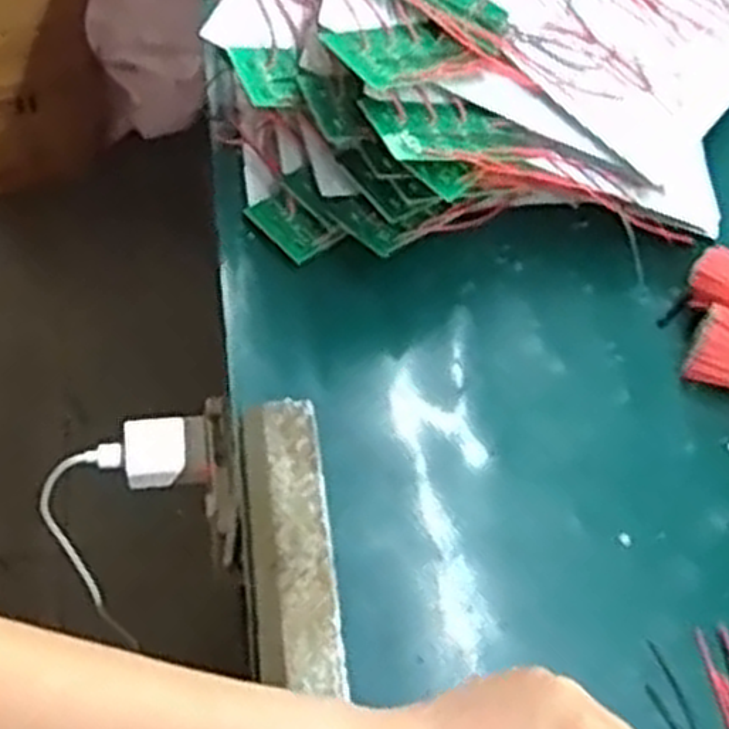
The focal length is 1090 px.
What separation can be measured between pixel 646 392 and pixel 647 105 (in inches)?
7.02

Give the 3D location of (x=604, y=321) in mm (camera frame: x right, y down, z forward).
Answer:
(139, -25, 646)

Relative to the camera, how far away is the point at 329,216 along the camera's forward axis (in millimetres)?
636

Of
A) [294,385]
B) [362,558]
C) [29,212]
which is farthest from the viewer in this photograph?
[29,212]

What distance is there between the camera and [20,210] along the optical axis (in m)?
1.747

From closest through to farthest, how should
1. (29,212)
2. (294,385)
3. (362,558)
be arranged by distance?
(362,558), (294,385), (29,212)

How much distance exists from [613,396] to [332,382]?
156 mm

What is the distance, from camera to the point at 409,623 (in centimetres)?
52.4

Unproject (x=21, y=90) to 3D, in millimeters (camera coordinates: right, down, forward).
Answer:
(-446, -357, 1392)

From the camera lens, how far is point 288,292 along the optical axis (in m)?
0.628

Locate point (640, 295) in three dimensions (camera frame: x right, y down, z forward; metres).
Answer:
(0.162, -0.041, 0.660)

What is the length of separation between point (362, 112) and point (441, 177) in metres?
0.056

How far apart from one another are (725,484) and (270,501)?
0.244 meters

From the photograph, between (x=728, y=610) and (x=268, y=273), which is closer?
(x=728, y=610)

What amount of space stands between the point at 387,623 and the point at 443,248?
0.236 meters

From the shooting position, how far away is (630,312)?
0.652 m

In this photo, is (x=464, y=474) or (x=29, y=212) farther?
(x=29, y=212)

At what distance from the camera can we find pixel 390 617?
0.524 metres

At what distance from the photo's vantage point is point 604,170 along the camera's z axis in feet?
2.101

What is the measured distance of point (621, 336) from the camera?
641mm

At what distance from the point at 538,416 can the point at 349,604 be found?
0.159m

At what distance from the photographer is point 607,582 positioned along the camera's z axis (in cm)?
55.5
